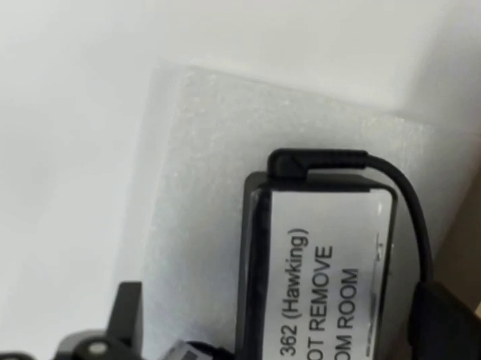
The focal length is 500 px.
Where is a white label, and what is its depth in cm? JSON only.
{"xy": [329, 225], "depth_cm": 17.5}
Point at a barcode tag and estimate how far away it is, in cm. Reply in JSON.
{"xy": [182, 355], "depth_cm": 21.4}
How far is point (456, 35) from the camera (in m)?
0.180
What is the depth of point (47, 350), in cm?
23.3
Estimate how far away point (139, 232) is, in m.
0.210
